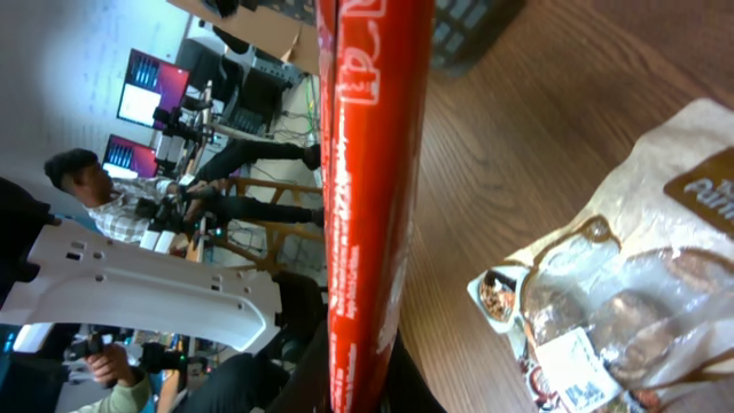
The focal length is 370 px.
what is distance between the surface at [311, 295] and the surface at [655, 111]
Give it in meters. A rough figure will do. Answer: 0.34 m
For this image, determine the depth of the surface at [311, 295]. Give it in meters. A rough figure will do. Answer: 0.39 m
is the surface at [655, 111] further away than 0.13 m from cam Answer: yes
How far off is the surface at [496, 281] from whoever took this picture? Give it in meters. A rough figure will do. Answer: 0.32 m
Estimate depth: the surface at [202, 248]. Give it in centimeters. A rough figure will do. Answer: 176 cm
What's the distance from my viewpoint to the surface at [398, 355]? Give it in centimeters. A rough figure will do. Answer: 7 cm
